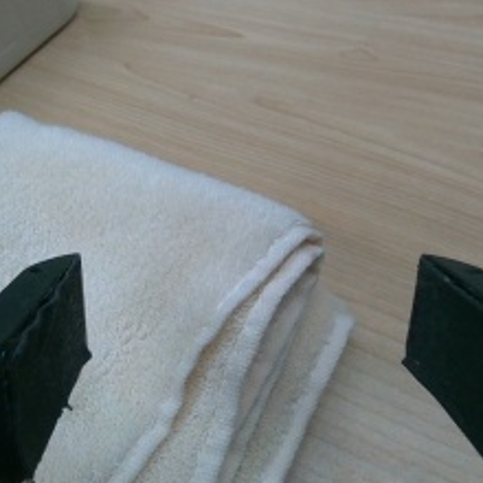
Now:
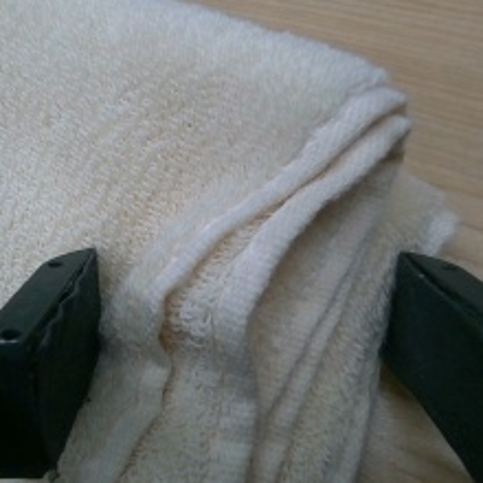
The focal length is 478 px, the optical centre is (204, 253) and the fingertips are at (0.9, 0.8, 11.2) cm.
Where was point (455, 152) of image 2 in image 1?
[357, 276]
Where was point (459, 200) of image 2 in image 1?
[357, 308]
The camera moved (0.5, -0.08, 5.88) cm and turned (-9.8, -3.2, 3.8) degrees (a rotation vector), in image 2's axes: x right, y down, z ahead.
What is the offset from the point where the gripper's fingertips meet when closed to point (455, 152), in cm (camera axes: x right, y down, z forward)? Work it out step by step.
Match in image 1: (357, 276)
Lens distortion: small
Without the rotation = (357, 276) rotated by (9.8, 3.2, -3.8) degrees = (387, 182)
Disparity in x = 387 - 455 = -68 px
Pixels from centre = 387 - 204 = 183 px
Depth = (focal length * move right - pixels from centre * move ahead) / disparity = (478 * 0.5 - 183 * 5.88) / (-68) = (239 - 1076.04) / (-68) = -837.04 / (-68) = 12.3 cm
Right of the camera = (x - centre x) * depth / focal length = (455 - 204) * 12.3 / 478 = 6.5 cm
Down from the camera = (y - centre y) * depth / focal length = (152 - 253) * 12.3 / 478 = -2.6 cm
From the fingertips = (right, down, depth) - fingertips = (6.5, -2.6, 12.3) - (0.9, 0.8, 11.2) = (5.6, -3.4, 1.1) cm
Would the fingertips close on that exact spot? no
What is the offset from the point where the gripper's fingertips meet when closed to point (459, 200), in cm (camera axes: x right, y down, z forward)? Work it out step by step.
Match in image 1: (357, 308)
Lens distortion: small
Without the rotation = (357, 308) rotated by (9.8, 3.2, -3.8) degrees = (387, 215)
Disparity in x = 387 - 459 = -72 px
Pixels from centre = 387 - 204 = 183 px
Depth = (focal length * move right - pixels from centre * move ahead) / disparity = (478 * 0.5 - 183 * 5.88) / (-72) = (239 - 1076.04) / (-72) = -837.04 / (-72) = 11.6 cm
Right of the camera = (x - centre x) * depth / focal length = (459 - 204) * 11.6 / 478 = 6.2 cm
Down from the camera = (y - centre y) * depth / focal length = (200 - 253) * 11.6 / 478 = -1.3 cm
From the fingertips = (right, down, depth) - fingertips = (6.2, -1.3, 11.6) - (0.9, 0.8, 11.2) = (5.3, -2.1, 0.4) cm
Would the fingertips close on that exact spot? no
